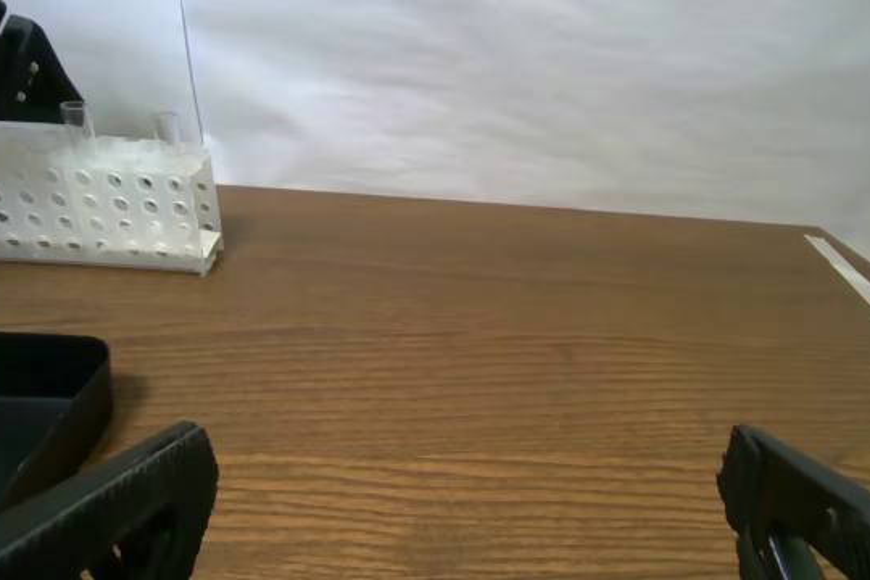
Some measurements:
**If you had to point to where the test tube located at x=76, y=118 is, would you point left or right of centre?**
left

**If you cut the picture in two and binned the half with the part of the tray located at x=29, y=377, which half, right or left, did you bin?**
left

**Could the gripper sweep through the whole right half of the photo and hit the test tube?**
no

